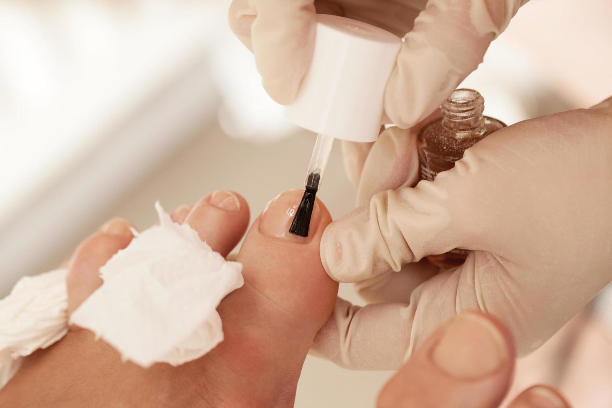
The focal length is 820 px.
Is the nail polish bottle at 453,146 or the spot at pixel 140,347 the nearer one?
the spot at pixel 140,347
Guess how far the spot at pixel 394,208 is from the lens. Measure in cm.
21.4 centimetres
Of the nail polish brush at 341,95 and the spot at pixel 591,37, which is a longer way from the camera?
the spot at pixel 591,37
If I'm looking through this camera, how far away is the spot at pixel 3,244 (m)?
0.346 metres
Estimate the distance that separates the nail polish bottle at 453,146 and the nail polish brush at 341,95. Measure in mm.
43 millimetres
